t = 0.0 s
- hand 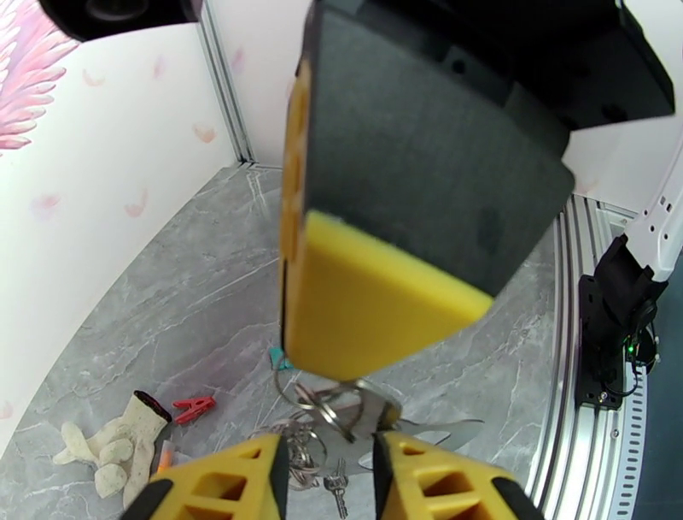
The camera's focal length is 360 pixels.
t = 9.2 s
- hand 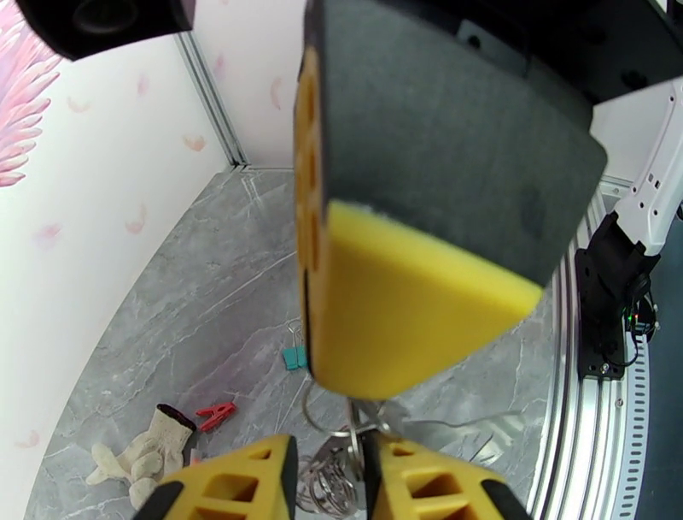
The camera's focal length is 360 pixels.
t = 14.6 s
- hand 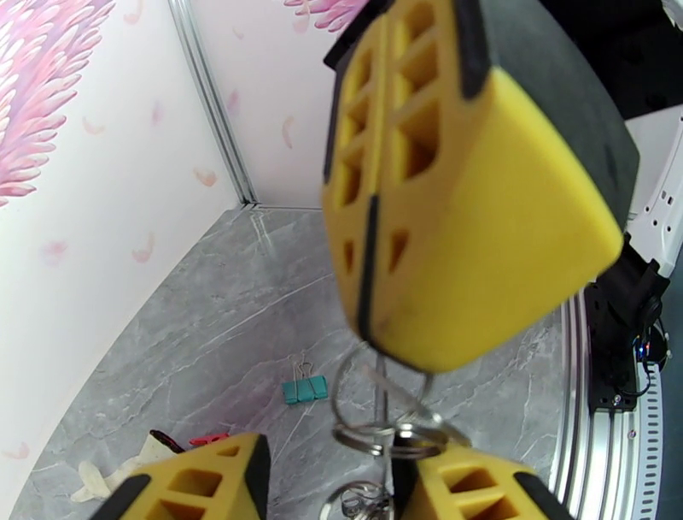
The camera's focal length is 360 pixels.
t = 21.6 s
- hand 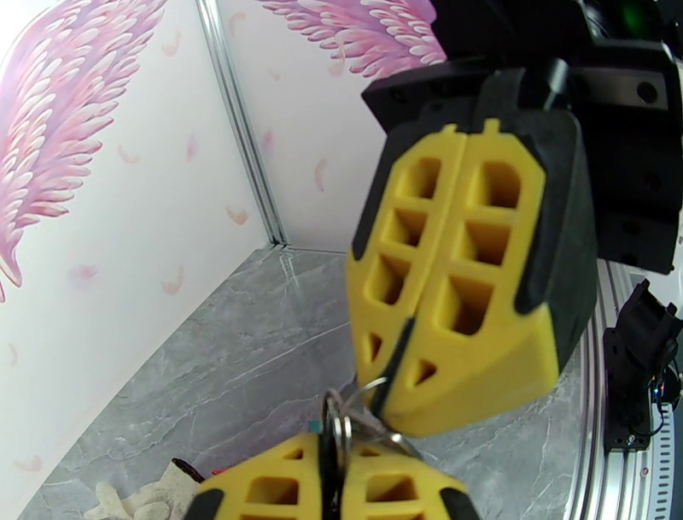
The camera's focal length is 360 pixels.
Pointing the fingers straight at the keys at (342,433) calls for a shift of 0.0 inches left and 0.6 inches up.
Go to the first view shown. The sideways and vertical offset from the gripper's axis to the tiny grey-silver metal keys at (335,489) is 0.0 inches left and 9.8 inches down.
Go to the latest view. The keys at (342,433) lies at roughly 3.0 inches from the camera.
